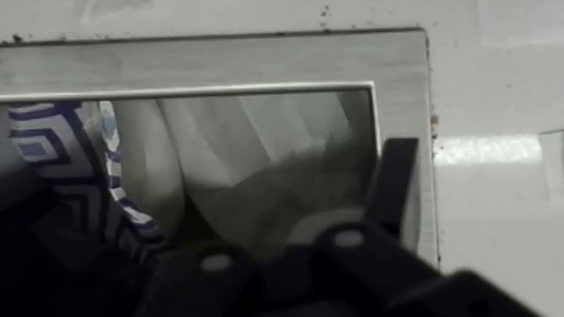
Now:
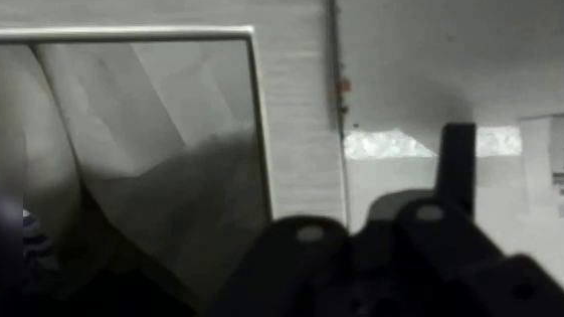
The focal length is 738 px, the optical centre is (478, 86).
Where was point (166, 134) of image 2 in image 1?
[256, 152]
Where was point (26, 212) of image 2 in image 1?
[149, 217]
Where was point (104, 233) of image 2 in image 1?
[198, 236]
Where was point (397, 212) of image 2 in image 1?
on the gripper
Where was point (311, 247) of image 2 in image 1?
on the gripper
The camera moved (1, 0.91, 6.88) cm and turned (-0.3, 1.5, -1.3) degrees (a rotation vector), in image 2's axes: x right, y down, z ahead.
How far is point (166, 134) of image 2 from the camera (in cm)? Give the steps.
Same point in image 1: (256, 152)
Lens distortion: small
With the camera's turn undone = (256, 152) rotated by (0.3, -1.5, 1.3) degrees = (233, 143)
Parallax in x = 233 - 166 = 67 px
Pixels from centre = 233 - 478 = -245 px
Depth = (focal length * move right - pixels from centre * move ahead) / parallax = (738 * 1 - (-245) * 6.88) / 67 = (738 - (-1685.6)) / 67 = 2423.6 / 67 = 36.2 cm
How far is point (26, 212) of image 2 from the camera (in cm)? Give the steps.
Same point in image 1: (149, 217)
Lens distortion: small
With the camera's turn undone = (149, 217) rotated by (0.3, -1.5, 1.3) degrees = (123, 207)
Parallax in x = 123 - 26 = 97 px
Pixels from centre = 123 - 478 = -355 px
Depth = (focal length * move right - pixels from centre * move ahead) / parallax = (738 * 1 - (-355) * 6.88) / 97 = (738 - (-2442.4)) / 97 = 3180.4 / 97 = 32.8 cm
